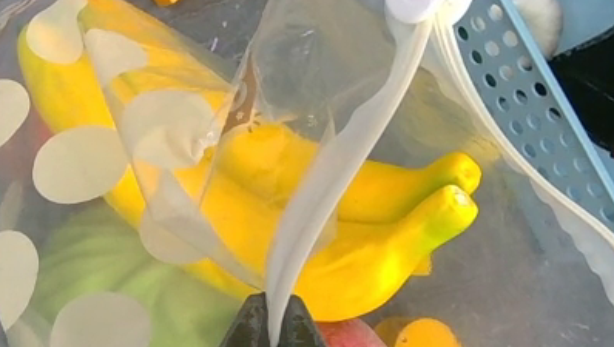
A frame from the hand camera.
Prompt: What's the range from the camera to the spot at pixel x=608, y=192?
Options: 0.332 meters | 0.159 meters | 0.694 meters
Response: 0.332 meters

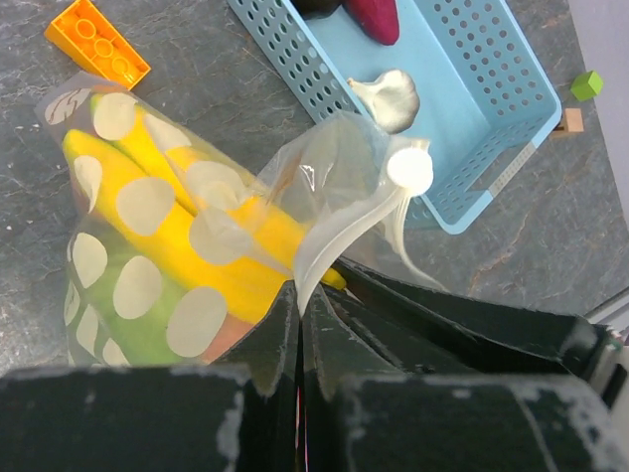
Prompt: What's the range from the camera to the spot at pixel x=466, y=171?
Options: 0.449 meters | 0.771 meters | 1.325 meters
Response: 0.449 meters

